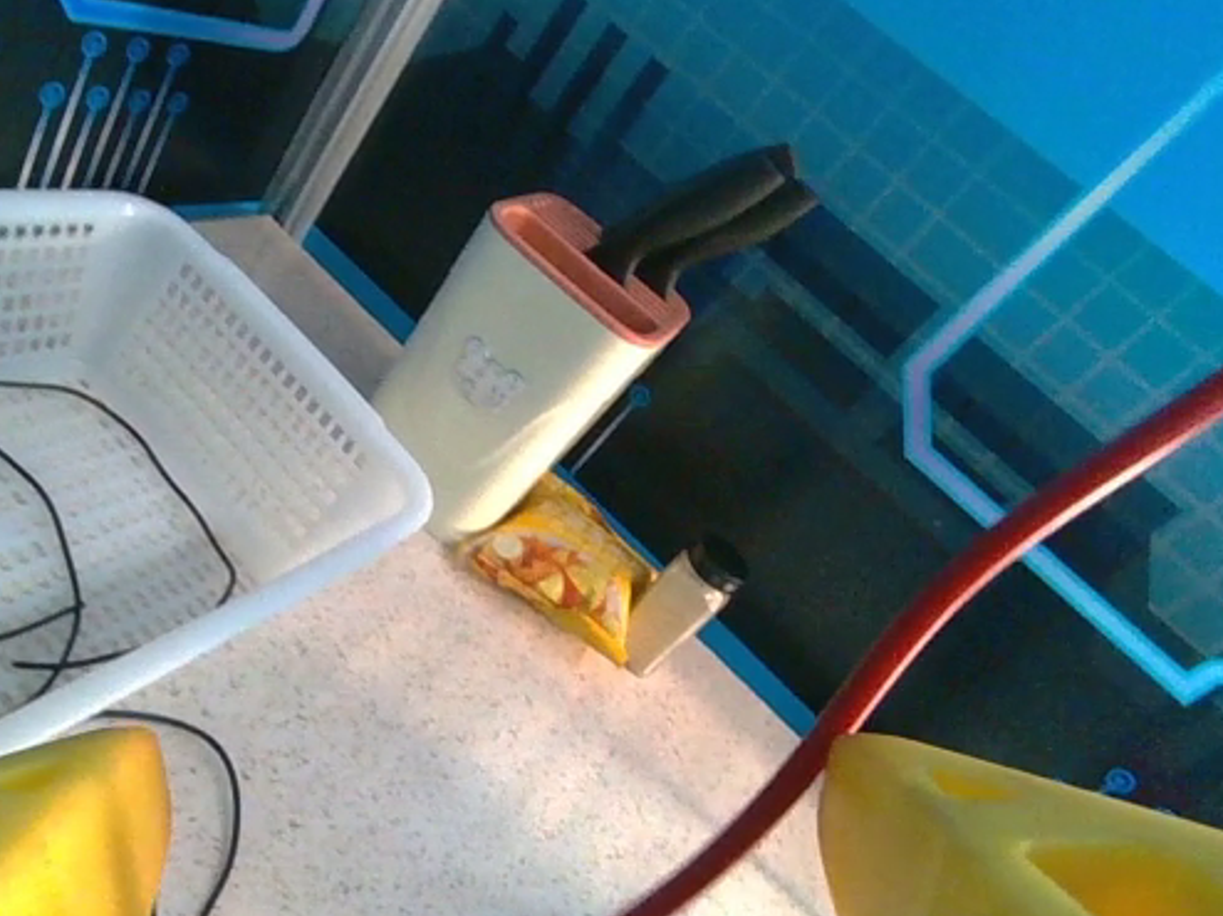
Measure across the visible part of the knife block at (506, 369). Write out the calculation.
Real size ≈ 12.6 cm
Opposite edges: (434, 301), (578, 437)
Size in the image = √((578 - 434)² + (437 - 301)²) = 198 px
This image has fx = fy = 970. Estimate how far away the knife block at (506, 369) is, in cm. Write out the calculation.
Depth = focal length × real size / size in the image = 970 × 12.6 / 198 = 61.7 cm
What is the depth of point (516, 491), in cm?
64.7
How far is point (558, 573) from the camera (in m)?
0.644
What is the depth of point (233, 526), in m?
0.547
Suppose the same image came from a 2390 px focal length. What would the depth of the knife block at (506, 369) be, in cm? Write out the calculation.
Depth = focal length × real size / size in the image = 2390 × 12.6 / 198 = 152.1 cm
